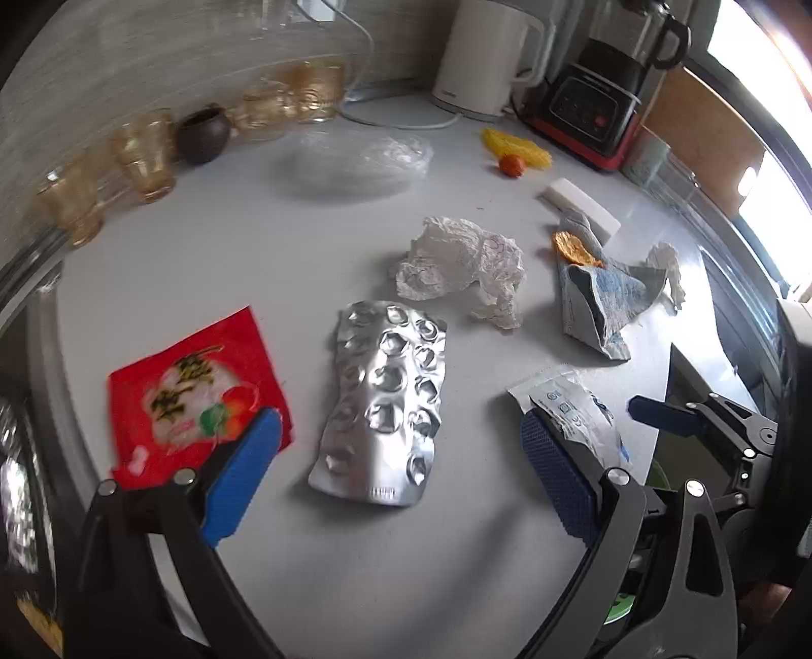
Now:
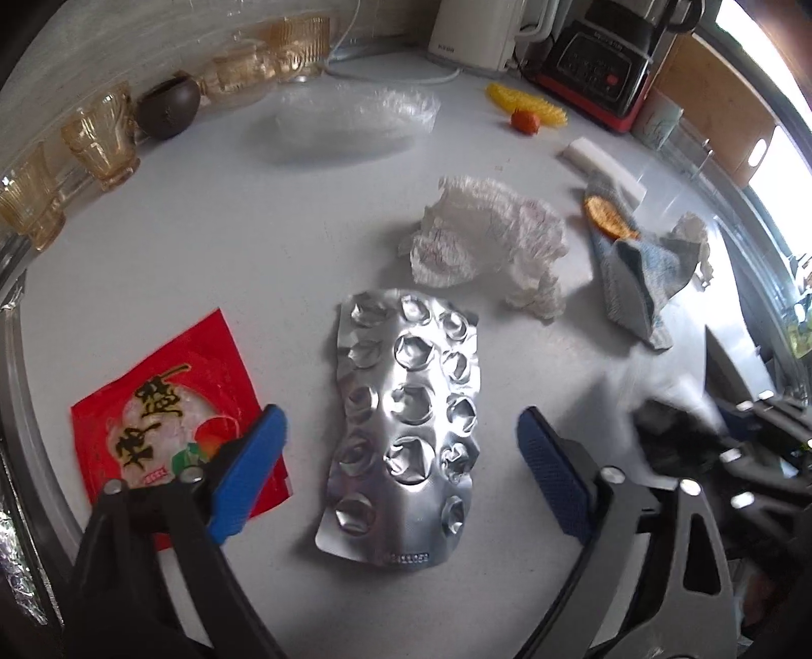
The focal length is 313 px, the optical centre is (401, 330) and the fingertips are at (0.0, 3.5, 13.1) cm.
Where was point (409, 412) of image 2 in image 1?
[386, 385]
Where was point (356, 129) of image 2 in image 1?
[361, 174]
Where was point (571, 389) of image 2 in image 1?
[523, 384]
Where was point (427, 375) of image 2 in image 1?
[402, 360]
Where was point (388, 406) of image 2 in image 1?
[371, 380]
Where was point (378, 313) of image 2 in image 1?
[370, 317]
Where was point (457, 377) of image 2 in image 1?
[425, 365]
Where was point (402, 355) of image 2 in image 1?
[384, 345]
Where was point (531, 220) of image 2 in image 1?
[492, 251]
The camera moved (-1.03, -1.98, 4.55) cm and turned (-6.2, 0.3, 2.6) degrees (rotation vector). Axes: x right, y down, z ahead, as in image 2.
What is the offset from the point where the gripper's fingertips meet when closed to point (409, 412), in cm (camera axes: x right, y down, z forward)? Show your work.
Match in image 1: (386, 385)
Lens distortion: small
Without the rotation = (386, 385) rotated by (6.2, -0.3, -2.6) degrees = (386, 351)
Disparity in y = 351 - 412 = -61 px
Pixels from centre = 351 - 330 = 21 px
Depth = (focal length * move down - pixels from centre * move ahead) / disparity = (313 * (-1.98) - 21 * 4.55) / (-61) = (-619.74 - 95.55) / (-61) = -715.29 / (-61) = 11.7 cm
Right of the camera = (x - centre x) * depth / focal length = (409 - 401) * 11.7 / 313 = 0.3 cm
Down from the camera = (y - centre y) * depth / focal length = (412 - 330) * 11.7 / 313 = 3.1 cm
Offset = (right, down, depth) - fingertips = (0.3, 3.1, 11.7) - (0.0, 3.5, 13.1) = (0.3, -0.4, -1.4) cm
If I closed now, would that point be between the fingertips? yes
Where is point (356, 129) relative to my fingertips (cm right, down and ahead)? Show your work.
Match in image 1: (361, 174)
Lens distortion: too large to triangulate
Depth by eye ~ 18.7 cm
Right of the camera ~ -3.2 cm
Down from the camera ~ -14.3 cm
Offset = (right, down, depth) - fingertips = (-3.2, -14.3, 18.7) - (0.0, 3.5, 13.1) = (-3.2, -17.8, 5.6) cm
If I closed now, would that point be between the fingertips? no
